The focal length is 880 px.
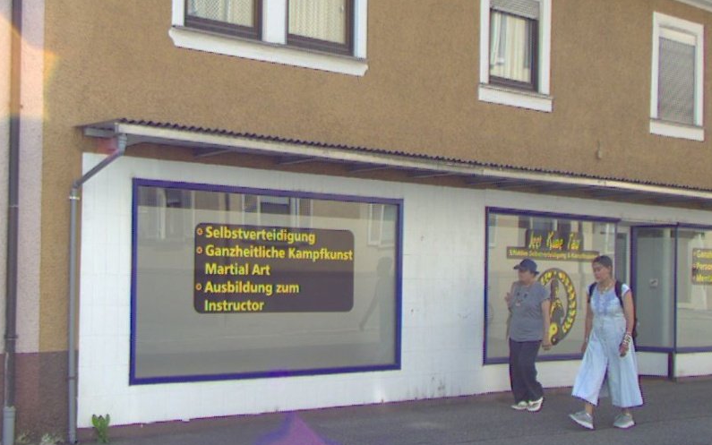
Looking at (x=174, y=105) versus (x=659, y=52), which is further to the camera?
(x=659, y=52)

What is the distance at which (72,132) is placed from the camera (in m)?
7.04

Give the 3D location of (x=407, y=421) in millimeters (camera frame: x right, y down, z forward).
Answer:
(468, 1818, 8558)

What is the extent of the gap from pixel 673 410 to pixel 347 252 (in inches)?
148

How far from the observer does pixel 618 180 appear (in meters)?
10.7

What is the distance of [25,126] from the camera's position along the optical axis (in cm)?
680

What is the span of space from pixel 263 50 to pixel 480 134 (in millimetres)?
3082

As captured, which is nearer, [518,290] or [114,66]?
[114,66]

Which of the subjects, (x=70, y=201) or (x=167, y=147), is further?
(x=167, y=147)

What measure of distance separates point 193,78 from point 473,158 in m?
3.78

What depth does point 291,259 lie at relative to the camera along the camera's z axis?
28.2 feet

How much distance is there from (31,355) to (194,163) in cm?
222

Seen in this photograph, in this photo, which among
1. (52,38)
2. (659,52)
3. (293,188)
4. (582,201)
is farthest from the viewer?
(659,52)

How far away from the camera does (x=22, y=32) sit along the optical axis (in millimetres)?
6797

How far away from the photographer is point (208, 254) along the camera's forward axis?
8001 millimetres

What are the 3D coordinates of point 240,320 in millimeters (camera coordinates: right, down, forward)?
(-1099, 888, 8317)

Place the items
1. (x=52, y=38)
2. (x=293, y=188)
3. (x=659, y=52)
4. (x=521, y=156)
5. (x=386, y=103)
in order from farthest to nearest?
(x=659, y=52) → (x=521, y=156) → (x=386, y=103) → (x=293, y=188) → (x=52, y=38)

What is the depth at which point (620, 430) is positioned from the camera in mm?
8813

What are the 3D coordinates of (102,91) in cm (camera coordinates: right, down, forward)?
(-214, -108, 729)

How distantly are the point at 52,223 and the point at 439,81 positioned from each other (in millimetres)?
4805

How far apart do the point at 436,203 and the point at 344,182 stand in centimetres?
133

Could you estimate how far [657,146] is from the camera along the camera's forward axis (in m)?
12.9

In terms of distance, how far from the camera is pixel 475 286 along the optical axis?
10342mm
